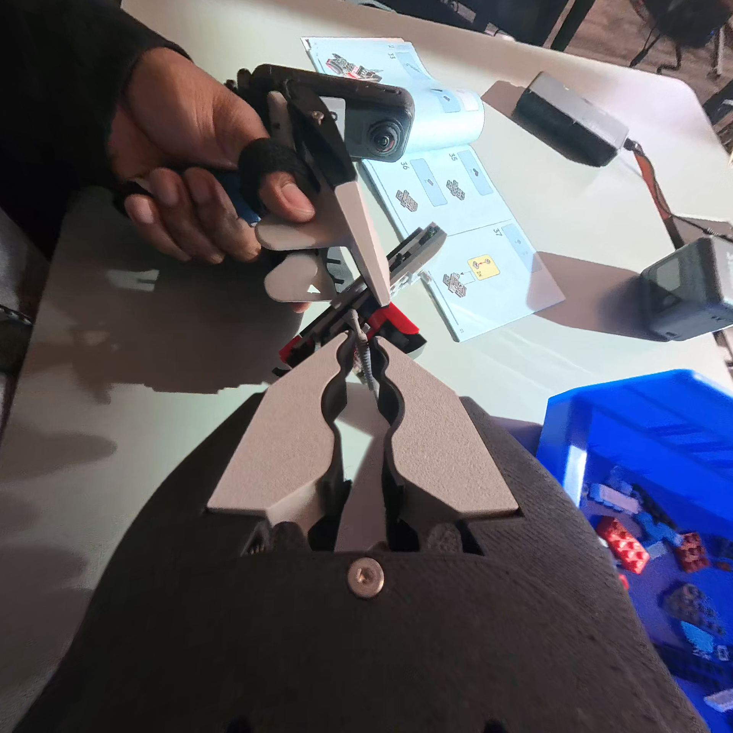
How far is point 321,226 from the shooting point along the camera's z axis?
162mm

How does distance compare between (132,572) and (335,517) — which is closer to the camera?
(132,572)

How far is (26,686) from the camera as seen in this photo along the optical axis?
0.146 metres

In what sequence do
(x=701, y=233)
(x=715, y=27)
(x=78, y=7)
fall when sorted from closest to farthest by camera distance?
(x=78, y=7) → (x=701, y=233) → (x=715, y=27)

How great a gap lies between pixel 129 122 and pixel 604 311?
0.390 m

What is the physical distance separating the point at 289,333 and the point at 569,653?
0.213 meters

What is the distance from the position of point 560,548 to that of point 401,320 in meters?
0.119

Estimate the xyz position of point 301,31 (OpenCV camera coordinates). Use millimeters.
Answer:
(-71, -365, 335)

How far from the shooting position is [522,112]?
36.7 cm

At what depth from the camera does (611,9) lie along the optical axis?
245.5cm

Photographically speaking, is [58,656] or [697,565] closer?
[58,656]

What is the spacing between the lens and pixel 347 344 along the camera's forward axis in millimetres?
126

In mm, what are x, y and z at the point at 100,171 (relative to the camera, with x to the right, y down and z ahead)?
(-159, -116, 184)

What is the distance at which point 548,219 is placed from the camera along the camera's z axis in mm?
322

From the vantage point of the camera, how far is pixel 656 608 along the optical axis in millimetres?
216

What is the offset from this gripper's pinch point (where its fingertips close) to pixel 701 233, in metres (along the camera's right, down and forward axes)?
(0.401, -0.143, 0.213)

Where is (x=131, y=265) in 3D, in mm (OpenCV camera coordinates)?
(-168, -72, 220)

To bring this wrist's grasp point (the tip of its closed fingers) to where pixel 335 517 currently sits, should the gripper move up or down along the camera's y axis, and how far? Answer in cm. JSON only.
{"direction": "down", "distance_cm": 11.1}

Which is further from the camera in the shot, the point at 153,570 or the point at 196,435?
the point at 196,435

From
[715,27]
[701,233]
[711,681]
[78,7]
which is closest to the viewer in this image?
[78,7]

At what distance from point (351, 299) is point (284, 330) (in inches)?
3.10

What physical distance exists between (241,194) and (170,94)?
5.3 cm

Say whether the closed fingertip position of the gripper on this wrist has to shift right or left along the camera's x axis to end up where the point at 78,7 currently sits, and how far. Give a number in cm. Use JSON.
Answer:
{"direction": "left", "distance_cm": 14.0}

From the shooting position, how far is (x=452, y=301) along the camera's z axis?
26.4 cm

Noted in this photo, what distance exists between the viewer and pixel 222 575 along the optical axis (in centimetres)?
5.0

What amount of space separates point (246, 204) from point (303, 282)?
5.5 centimetres

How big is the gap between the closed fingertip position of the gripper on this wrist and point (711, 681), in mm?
322
